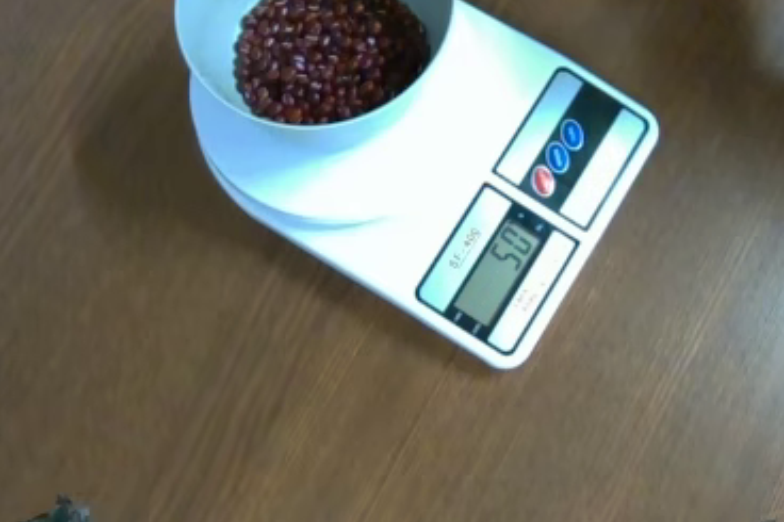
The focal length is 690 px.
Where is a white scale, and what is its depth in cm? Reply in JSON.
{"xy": [456, 214], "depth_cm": 33.8}
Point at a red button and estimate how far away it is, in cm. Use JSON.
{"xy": [542, 177], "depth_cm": 34.4}
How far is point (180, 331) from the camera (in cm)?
35.5
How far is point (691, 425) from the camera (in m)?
0.337
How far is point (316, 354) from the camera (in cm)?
35.0
